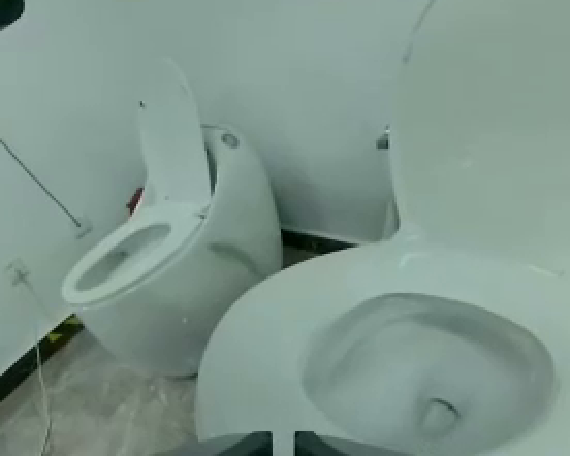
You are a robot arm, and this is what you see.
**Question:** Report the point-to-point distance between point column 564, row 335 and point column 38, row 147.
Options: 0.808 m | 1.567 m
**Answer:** 1.567 m

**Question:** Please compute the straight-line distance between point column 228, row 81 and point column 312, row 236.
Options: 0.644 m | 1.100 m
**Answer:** 0.644 m

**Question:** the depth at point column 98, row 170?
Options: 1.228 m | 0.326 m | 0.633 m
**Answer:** 1.228 m

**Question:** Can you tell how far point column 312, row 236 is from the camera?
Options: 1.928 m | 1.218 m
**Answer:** 1.218 m

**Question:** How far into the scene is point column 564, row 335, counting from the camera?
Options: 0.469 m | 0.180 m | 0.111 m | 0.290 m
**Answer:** 0.290 m

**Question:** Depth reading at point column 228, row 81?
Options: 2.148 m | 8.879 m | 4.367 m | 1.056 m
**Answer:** 1.056 m

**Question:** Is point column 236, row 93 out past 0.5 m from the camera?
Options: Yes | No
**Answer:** Yes

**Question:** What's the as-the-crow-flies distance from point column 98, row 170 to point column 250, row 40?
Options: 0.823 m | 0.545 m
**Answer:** 0.823 m

